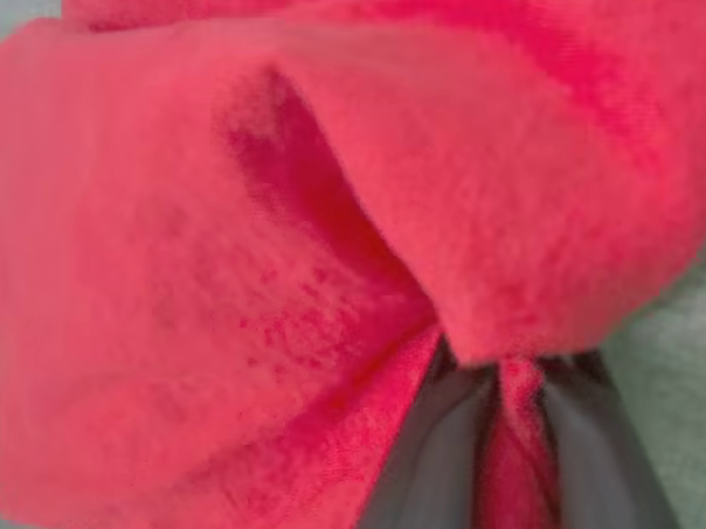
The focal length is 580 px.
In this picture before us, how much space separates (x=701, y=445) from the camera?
0.291ft

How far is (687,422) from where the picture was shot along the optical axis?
0.296 feet

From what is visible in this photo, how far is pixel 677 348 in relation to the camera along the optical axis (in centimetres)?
9.1

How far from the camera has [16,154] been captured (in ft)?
0.636

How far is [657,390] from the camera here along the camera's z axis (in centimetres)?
9.3

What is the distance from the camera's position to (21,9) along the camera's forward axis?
0.842 feet

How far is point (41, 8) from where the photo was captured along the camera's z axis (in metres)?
0.246
